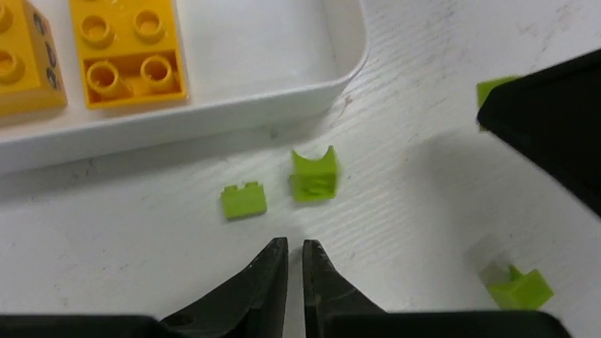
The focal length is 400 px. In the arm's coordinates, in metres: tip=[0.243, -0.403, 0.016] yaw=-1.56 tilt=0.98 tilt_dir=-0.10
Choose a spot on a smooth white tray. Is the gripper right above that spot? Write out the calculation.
Smooth white tray: pixel (271, 25)
Going straight down, the gripper lands at: (298, 247)
Gap right in the picture ≈ -0.011 m
Gap up in the picture ≈ 0.087 m
Picture right, in the arm's axes = (cos(yaw), sin(yaw)) = (cos(-1.56), sin(-1.56)) = (0.011, -1.000)
Picture up, in the arm's axes = (-sin(yaw), cos(yaw)) = (1.000, 0.011)
Move = gap right · picture right + gap up · picture up = -0.011 · (0.011, -1.000) + 0.087 · (1.000, 0.011) = (0.087, 0.012) m
New position = tip + move = (0.243, -0.403) + (0.087, 0.012) = (0.330, -0.391) m
Distance to move = √(0.087² + 0.012²) = 0.088 m
Lined up (within 0.02 m)? 0.088 ≥ 0.02, so no
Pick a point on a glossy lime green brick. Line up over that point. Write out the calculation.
Glossy lime green brick: pixel (247, 201)
Going straight down, the gripper lands at: (298, 247)
Gap right in the picture ≈ -0.020 m
Gap up in the picture ≈ 0.017 m
Picture right, in the arm's axes = (cos(yaw), sin(yaw)) = (cos(-1.56), sin(-1.56)) = (0.011, -1.000)
Picture up, in the arm's axes = (-sin(yaw), cos(yaw)) = (1.000, 0.011)
Move = gap right · picture right + gap up · picture up = -0.020 · (0.011, -1.000) + 0.017 · (1.000, 0.011) = (0.017, 0.020) m
New position = tip + move = (0.243, -0.403) + (0.017, 0.020) = (0.260, -0.383) m
Distance to move = √(0.017² + 0.020²) = 0.026 m
Already lined up (within 0.02 m)? 0.026 ≥ 0.02, so no
